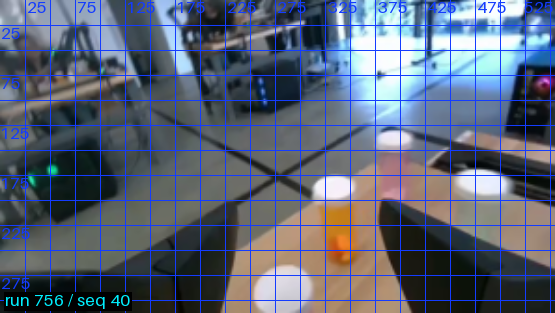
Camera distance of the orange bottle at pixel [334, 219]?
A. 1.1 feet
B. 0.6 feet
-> B.
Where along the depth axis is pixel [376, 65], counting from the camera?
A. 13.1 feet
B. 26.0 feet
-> A.
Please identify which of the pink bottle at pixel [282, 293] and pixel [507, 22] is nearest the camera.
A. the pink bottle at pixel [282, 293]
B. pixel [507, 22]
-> A.
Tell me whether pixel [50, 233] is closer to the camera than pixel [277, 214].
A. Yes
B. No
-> B.
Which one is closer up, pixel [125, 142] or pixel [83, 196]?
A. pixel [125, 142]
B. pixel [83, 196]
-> B.
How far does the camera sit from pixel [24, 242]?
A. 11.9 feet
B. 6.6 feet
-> B.
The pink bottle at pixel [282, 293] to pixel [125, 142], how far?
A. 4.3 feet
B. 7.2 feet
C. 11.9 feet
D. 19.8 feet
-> C.
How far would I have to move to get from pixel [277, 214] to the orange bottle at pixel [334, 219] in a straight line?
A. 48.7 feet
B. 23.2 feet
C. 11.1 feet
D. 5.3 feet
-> D.
